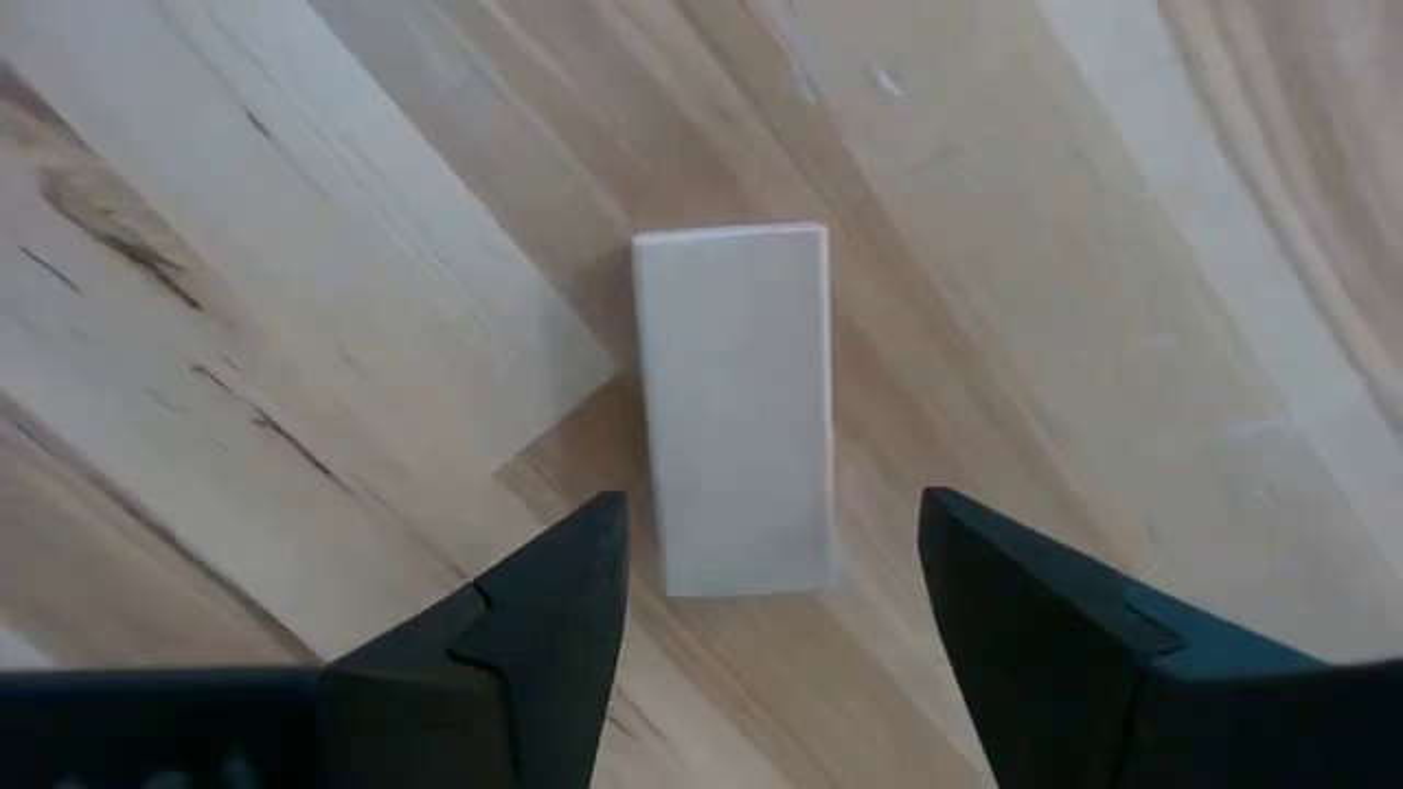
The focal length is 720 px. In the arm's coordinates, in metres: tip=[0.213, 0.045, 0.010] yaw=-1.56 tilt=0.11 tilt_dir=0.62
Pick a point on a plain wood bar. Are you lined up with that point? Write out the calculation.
Plain wood bar: pixel (733, 408)
Where the gripper would land: (782, 488)
Gap right in the picture: about -0.009 m
Gap up in the picture: about 0.013 m
Picture right, in the arm's axes = (cos(yaw), sin(yaw)) = (cos(-1.56), sin(-1.56)) = (0.011, -1.000)
Picture up, in the arm's axes = (-sin(yaw), cos(yaw)) = (1.000, 0.011)
Move = gap right * picture right + gap up * picture up = -0.009 * (0.011, -1.000) + 0.013 * (1.000, 0.011) = (0.013, 0.009) m
New position = tip + move = (0.213, 0.045) + (0.013, 0.009) = (0.226, 0.054) m
Distance to move = sqrt(0.013^2 + 0.009^2) = 0.016 m
Lined up (within 0.02 m)? 0.016 < 0.02, so yes
